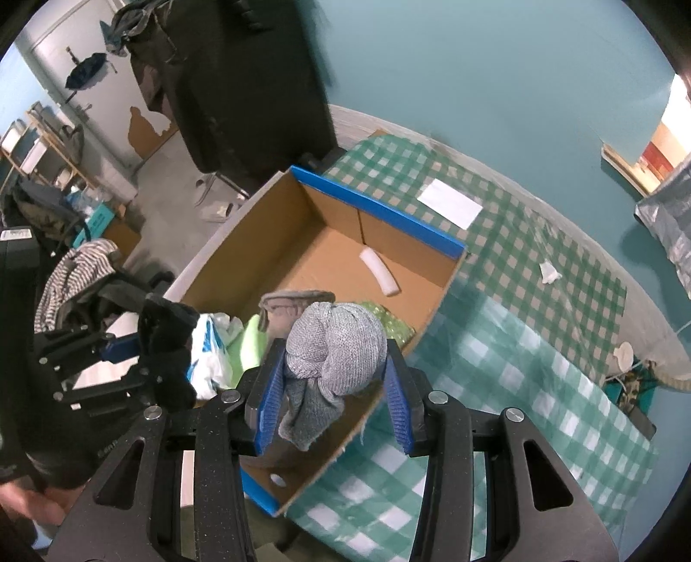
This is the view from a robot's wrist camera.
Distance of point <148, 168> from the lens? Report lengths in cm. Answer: 194.5 cm from the camera.
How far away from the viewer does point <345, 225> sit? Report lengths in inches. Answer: Maybe 14.0 in.
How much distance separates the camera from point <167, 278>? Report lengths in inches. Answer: 51.2 in.
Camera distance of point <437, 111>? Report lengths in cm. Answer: Around 69.3 cm.
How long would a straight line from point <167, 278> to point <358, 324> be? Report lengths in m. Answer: It's about 1.527 m.
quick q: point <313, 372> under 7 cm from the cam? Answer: no
